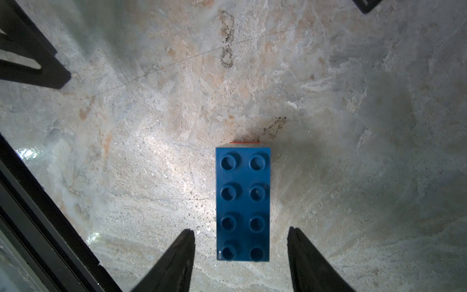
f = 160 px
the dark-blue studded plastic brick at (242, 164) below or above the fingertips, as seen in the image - Above.
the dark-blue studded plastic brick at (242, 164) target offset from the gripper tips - Right by 0.2 cm, up by 3.2 cm, forward by 2.3 cm.
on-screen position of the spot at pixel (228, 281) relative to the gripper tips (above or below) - Below.
